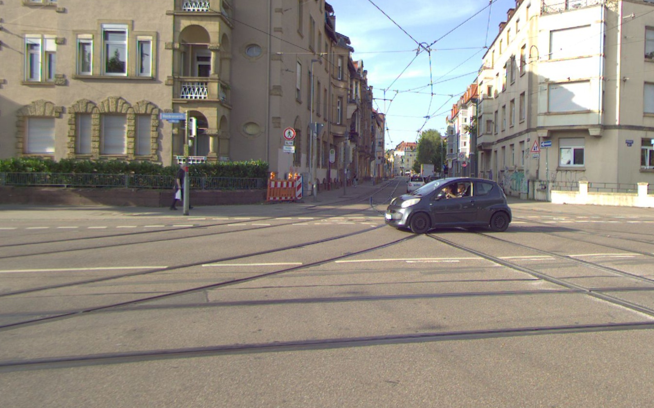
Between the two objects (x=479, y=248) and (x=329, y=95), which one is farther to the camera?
(x=329, y=95)

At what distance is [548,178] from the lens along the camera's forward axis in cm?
2639

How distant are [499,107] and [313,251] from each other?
36051 mm

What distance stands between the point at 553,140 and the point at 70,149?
1083 inches

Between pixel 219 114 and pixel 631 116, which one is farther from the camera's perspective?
pixel 631 116

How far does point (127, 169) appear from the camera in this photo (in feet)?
65.9

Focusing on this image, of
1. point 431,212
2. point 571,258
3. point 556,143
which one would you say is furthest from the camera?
point 556,143

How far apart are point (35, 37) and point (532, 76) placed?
28932mm

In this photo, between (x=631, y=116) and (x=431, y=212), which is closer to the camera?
(x=431, y=212)

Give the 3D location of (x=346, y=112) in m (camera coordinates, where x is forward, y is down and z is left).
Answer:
(50.98, -9.52, -2.20)

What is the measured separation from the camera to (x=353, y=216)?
1482cm

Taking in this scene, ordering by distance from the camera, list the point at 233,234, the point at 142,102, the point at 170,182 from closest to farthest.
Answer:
the point at 233,234, the point at 170,182, the point at 142,102

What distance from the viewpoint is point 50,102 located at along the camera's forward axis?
23622 mm

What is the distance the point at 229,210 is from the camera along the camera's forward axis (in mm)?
16128

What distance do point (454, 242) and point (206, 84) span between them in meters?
16.9

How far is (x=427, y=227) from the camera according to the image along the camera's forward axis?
12383mm

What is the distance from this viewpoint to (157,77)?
2319 cm

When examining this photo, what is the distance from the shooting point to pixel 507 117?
1447 inches

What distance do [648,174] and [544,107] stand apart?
761 cm

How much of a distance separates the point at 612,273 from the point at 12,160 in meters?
21.7

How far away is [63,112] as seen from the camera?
23665mm

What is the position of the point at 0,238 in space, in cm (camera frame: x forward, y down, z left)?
(980, 60, 617)

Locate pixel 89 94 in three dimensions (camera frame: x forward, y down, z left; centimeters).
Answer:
(2348, -501, 1115)
